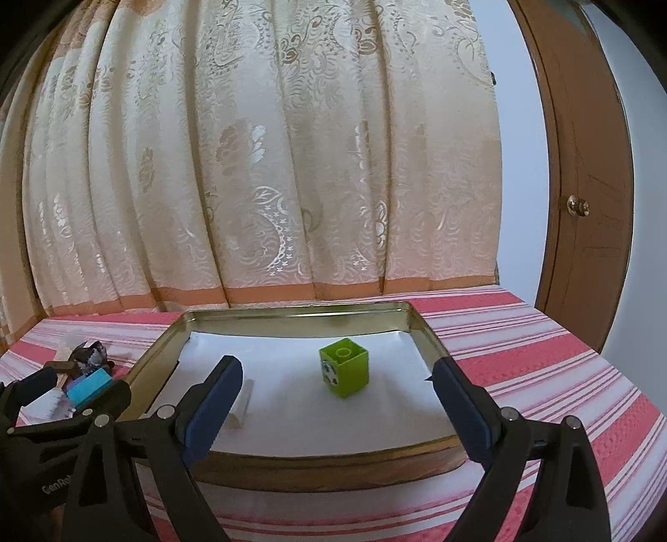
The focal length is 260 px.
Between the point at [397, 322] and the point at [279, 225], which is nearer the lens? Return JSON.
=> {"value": "point at [397, 322]"}
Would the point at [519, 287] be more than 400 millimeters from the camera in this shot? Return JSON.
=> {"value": true}
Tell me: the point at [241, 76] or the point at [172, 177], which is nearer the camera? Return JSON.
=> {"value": "point at [241, 76]"}
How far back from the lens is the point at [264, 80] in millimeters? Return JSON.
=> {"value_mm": 273}
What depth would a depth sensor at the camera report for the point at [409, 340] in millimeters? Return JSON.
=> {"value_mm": 295}
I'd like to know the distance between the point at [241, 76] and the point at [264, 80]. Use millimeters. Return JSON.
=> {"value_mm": 37}
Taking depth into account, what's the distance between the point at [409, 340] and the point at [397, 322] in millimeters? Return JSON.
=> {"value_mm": 28}
